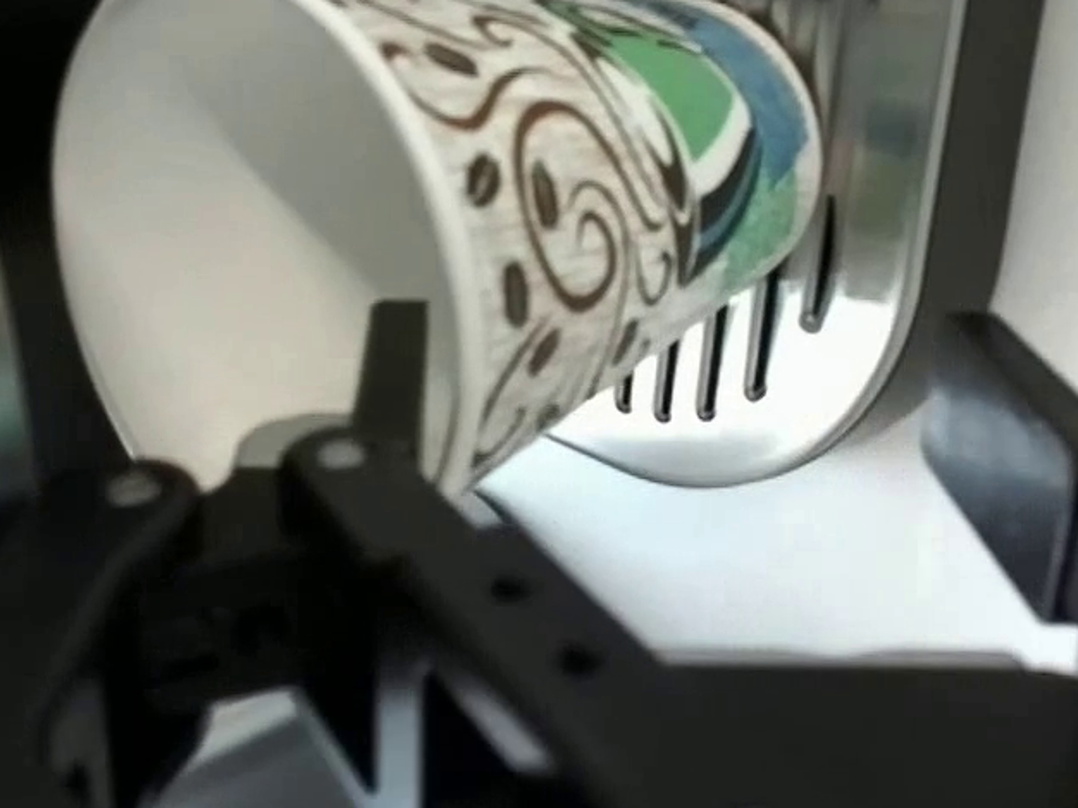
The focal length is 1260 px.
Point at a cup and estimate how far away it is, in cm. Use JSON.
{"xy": [515, 154], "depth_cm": 16.1}
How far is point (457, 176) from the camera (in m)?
0.151
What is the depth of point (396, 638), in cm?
9.7
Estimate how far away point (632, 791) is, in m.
0.072
